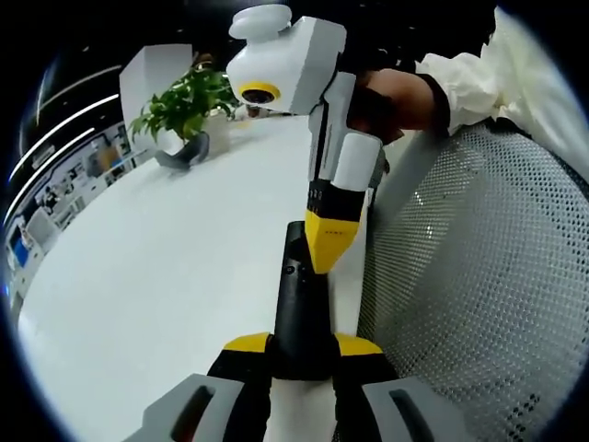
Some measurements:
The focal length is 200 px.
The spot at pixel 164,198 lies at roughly 323 mm from the camera.
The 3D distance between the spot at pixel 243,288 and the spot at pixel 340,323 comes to 87 mm.
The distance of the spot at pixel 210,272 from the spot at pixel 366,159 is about 171 mm.
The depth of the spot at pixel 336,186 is 95 mm.
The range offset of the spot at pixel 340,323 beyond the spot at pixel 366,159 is 46 mm.
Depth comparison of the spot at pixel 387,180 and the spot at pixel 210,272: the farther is the spot at pixel 387,180.
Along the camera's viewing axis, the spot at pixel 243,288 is 162 mm out.
